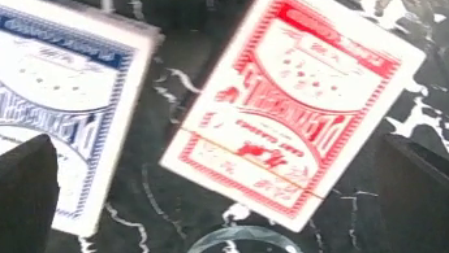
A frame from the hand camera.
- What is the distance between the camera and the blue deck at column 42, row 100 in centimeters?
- About 21.7 cm
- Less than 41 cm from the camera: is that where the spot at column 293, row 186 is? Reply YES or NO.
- YES
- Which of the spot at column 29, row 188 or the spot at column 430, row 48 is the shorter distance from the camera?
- The spot at column 29, row 188
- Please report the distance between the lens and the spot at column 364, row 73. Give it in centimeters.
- About 21.0 cm
